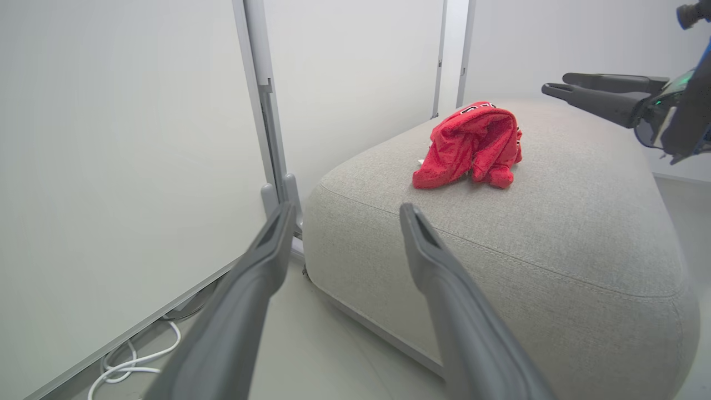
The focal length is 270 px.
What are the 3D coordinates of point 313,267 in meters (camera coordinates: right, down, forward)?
(-0.086, 0.154, 0.550)

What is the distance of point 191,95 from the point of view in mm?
521

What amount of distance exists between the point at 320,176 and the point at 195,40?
1.628ft

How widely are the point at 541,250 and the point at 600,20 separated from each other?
112.9 centimetres

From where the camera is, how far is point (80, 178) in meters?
0.413

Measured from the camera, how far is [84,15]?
368mm

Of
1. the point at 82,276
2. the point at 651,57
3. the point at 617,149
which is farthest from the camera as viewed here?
the point at 651,57

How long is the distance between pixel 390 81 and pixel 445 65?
20.20 inches

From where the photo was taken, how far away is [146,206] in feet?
1.655

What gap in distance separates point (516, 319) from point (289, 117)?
2.159 feet

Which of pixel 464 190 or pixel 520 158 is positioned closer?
pixel 464 190

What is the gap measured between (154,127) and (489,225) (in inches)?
22.81

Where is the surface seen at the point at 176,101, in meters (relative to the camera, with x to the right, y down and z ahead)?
(-0.339, -0.172, 0.502)

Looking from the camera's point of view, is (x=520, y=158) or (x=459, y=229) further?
(x=520, y=158)

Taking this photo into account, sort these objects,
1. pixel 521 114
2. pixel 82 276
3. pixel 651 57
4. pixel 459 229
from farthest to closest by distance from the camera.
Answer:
pixel 651 57
pixel 521 114
pixel 82 276
pixel 459 229

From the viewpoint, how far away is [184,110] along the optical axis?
516 mm

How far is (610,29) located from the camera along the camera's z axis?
0.900 meters

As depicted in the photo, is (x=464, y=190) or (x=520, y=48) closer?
(x=464, y=190)

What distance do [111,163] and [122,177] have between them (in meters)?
0.029

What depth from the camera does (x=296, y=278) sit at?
742 millimetres

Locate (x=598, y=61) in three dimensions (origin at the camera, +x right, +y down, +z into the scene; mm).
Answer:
(903, -485, 959)

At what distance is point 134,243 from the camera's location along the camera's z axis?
1.644 feet

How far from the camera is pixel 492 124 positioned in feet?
1.237
